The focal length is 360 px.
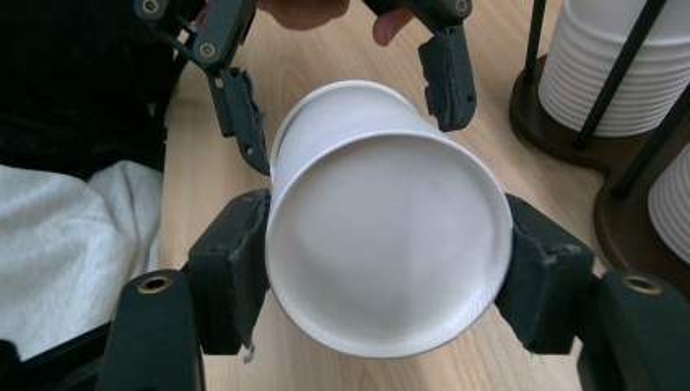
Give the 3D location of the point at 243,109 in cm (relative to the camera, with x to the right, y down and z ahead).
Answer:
(-3.7, -3.1, 12.9)

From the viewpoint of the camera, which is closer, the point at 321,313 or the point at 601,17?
the point at 321,313

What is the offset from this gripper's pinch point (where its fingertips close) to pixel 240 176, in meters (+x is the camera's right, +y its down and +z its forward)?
(-0.091, -0.021, 0.168)

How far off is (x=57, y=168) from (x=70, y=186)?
55mm

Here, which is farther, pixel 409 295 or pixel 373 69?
pixel 373 69

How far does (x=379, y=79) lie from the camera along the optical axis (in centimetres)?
30.5

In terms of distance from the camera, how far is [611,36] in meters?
0.169

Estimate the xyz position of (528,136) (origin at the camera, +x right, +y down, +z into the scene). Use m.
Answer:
(0.122, -0.039, 0.234)

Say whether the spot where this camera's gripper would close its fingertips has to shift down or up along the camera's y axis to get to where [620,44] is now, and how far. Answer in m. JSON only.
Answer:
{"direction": "up", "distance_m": 0.078}

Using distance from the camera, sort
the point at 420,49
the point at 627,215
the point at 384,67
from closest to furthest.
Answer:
the point at 420,49 < the point at 627,215 < the point at 384,67

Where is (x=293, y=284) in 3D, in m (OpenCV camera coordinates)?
(-0.011, 0.020, 0.078)

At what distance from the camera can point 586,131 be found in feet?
0.659

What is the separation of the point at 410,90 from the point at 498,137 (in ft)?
0.272

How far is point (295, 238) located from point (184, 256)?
20.7 centimetres

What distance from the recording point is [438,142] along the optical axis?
6.9 cm

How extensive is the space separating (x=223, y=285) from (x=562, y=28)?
0.220 meters

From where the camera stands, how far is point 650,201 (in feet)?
0.599

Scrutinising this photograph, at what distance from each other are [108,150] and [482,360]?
335 millimetres

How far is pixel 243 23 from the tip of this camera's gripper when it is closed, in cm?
8.4

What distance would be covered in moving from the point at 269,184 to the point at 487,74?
19.3 centimetres

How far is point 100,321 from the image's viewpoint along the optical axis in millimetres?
205

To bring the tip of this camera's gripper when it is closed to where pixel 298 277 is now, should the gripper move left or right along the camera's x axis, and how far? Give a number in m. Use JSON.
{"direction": "left", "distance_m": 0.019}

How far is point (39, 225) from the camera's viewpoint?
0.796 feet

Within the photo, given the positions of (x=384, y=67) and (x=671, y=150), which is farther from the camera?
(x=384, y=67)

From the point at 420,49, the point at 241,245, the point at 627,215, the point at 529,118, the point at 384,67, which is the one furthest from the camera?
the point at 384,67

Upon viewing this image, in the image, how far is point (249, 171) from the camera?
0.281 meters

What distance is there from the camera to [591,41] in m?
0.177
